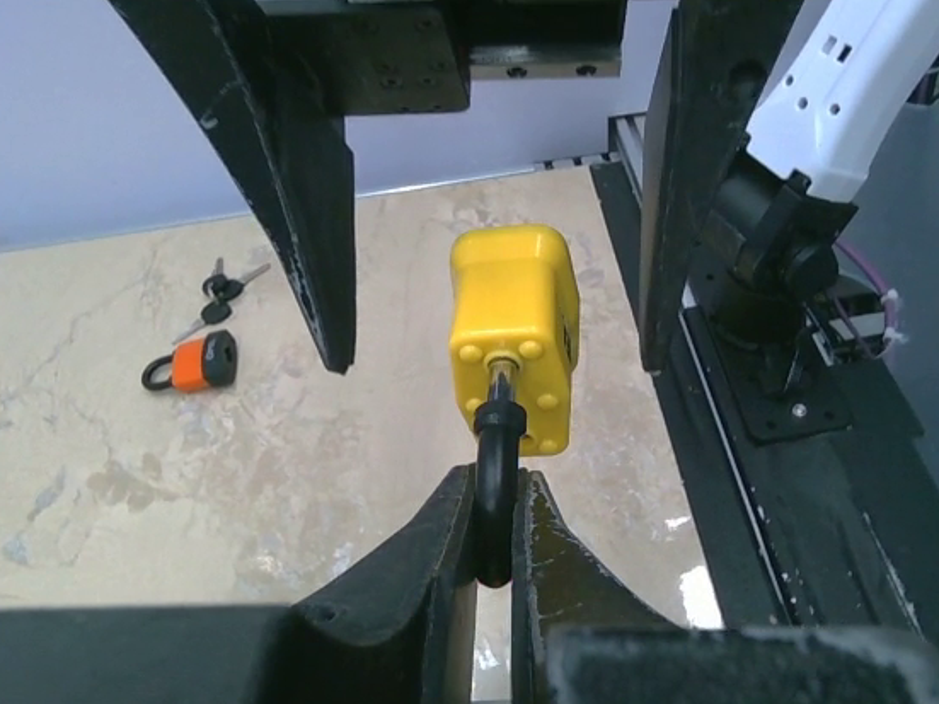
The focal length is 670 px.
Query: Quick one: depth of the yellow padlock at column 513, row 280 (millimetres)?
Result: 149 millimetres from the camera.
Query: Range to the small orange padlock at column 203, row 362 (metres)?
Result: Maybe 0.503 metres.
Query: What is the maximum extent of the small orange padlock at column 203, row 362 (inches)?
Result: Probably 3.0 inches.
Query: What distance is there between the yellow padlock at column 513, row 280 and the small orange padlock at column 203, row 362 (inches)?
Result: Close to 17.0 inches.
